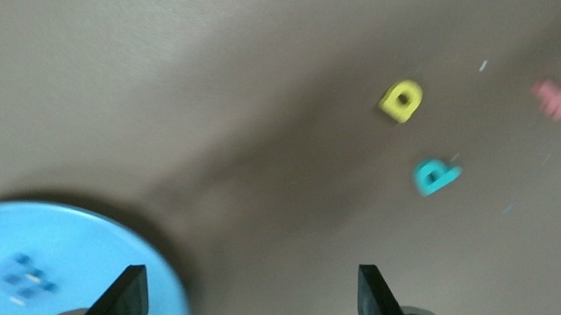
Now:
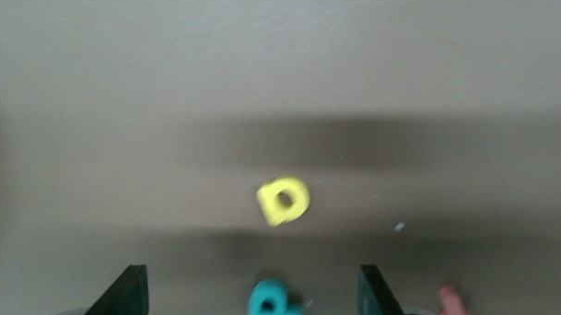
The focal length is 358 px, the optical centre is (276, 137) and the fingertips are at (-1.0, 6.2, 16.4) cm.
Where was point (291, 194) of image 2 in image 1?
[405, 93]
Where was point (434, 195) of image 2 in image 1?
[495, 26]
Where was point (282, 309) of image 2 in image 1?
[443, 172]
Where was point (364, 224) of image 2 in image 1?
[462, 78]
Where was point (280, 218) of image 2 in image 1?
[408, 113]
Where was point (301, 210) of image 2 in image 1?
[419, 97]
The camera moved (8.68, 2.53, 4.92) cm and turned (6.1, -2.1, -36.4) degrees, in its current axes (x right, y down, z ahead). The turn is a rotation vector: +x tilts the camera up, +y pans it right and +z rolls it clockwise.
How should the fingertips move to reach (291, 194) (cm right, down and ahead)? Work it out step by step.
Same point in image 1: (405, 93)
Lens distortion: small
Corrected for the turn = (405, 93) rotated by (-6.1, 2.1, 36.4) degrees = (409, 219)
Disparity in x = 409 - 291 = 118 px
Pixels from centre = 409 - 276 = 133 px
Depth = (focal length * move right - pixels from centre * move ahead) / disparity = (358 * 8.68 - 133 * 4.92) / 118 = (3107.44 - 654.36) / 118 = 2453.08 / 118 = 20.8 cm
Right of the camera = (x - centre x) * depth / focal length = (291 - 276) * 20.8 / 358 = 0.9 cm
Down from the camera = (y - centre y) * depth / focal length = (194 - 137) * 20.8 / 358 = 3.3 cm
Offset = (right, down, depth) - fingertips = (0.9, 3.3, 20.8) - (-1.0, 6.2, 16.4) = (1.9, -2.9, 4.4) cm
Between the fingers? no
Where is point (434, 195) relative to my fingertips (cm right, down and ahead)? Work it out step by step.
Same point in image 1: (495, 26)
Lens distortion: small
Corrected for the turn = (495, 26) rotated by (-6.1, 2.1, 36.4) degrees = (524, 219)
Disparity in x = 524 - 434 = 90 px
Pixels from centre = 524 - 276 = 248 px
Depth = (focal length * move right - pixels from centre * move ahead) / disparity = (358 * 8.68 - 248 * 4.92) / 90 = (3107.44 - 1220.16) / 90 = 1887.28 / 90 = 21.0 cm
Right of the camera = (x - centre x) * depth / focal length = (434 - 276) * 21.0 / 358 = 9.3 cm
Down from the camera = (y - centre y) * depth / focal length = (195 - 137) * 21.0 / 358 = 3.4 cm
Offset = (right, down, depth) - fingertips = (9.3, 3.4, 21.0) - (-1.0, 6.2, 16.4) = (10.3, -2.8, 4.6) cm
Between the fingers? no
